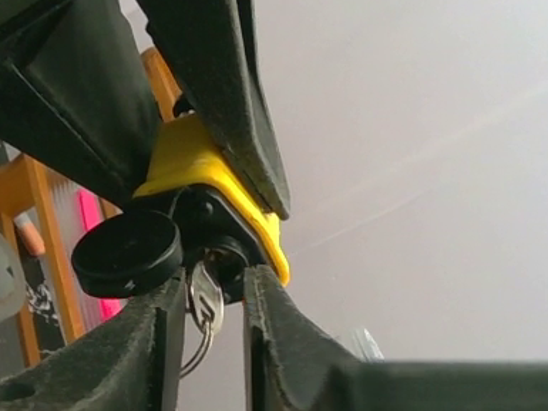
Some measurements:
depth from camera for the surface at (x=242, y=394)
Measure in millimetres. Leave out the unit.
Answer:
638
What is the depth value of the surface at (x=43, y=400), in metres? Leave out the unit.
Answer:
0.066
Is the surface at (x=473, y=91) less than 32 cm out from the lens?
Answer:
no
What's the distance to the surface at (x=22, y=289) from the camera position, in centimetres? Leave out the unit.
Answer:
61.6
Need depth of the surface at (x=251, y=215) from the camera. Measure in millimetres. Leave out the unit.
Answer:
157
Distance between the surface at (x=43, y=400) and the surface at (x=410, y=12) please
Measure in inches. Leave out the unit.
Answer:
29.7
